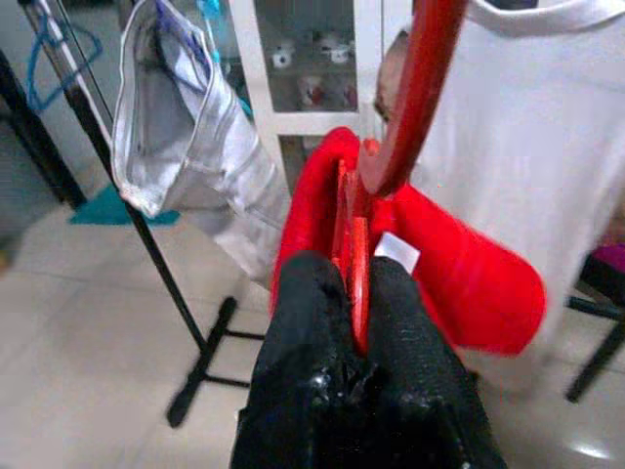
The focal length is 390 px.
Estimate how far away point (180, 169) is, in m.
0.457
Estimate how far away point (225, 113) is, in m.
0.428
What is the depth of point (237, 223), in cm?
55.1
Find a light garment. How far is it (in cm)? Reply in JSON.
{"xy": [189, 155], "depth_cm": 44.9}
